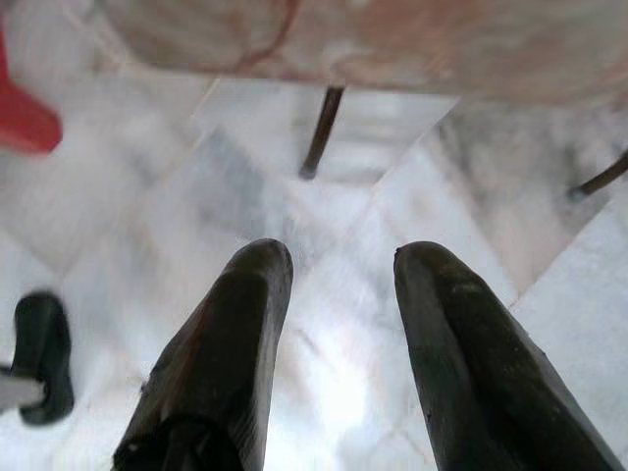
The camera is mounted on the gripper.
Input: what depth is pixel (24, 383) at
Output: 0.552 m.
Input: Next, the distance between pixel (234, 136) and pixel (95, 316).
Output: 0.364 m.
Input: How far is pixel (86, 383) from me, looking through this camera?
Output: 0.618 m.
